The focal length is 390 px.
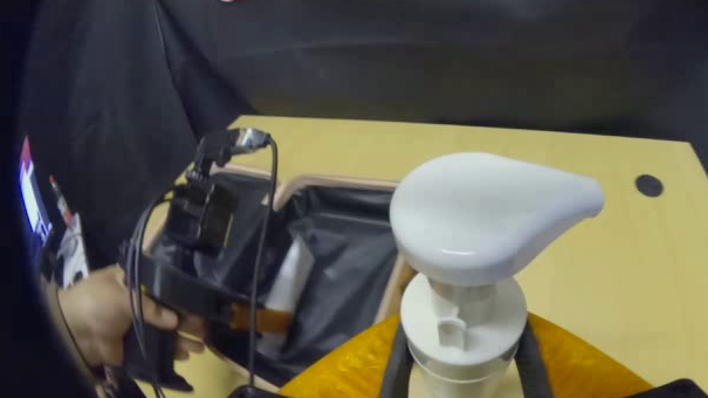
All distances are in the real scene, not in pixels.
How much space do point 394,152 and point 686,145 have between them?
1.788 feet

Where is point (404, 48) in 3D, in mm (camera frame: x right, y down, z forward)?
(83, -318, 665)

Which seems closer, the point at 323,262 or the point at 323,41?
the point at 323,262

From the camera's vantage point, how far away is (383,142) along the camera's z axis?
71.6 cm

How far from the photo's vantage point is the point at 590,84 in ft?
1.786

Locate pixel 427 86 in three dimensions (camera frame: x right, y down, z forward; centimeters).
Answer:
(13.6, -24.8, 70.1)

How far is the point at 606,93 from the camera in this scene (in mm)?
540

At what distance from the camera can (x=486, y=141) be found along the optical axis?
63.9 cm

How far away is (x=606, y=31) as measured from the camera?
18.15 inches

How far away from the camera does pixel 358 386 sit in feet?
0.304

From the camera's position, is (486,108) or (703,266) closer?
(703,266)

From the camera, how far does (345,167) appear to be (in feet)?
2.240

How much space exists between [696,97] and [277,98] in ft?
2.977

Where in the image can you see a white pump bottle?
(479, 226)

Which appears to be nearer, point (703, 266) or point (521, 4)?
point (703, 266)

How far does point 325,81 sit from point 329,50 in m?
0.082

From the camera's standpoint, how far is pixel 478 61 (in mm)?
613
